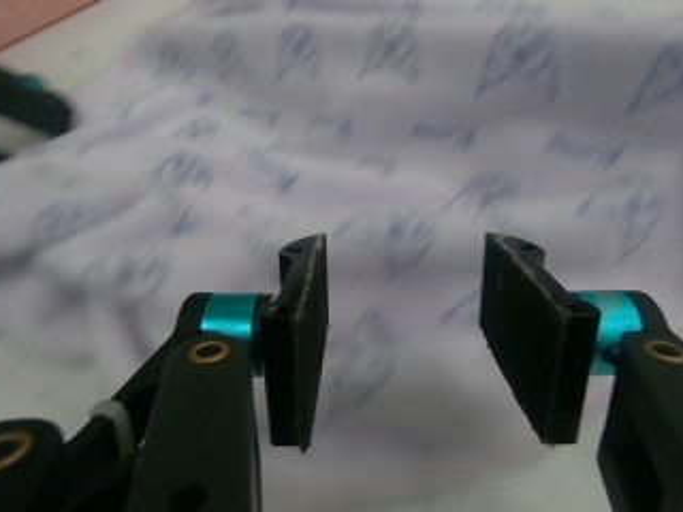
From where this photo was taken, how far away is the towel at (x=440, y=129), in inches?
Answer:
about 8.3 inches
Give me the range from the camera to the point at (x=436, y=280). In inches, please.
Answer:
about 6.6 inches
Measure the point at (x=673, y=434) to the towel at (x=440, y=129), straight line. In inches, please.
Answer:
about 7.0 inches
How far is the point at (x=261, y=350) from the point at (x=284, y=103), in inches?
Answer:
about 7.5 inches
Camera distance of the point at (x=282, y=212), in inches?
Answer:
about 7.8 inches
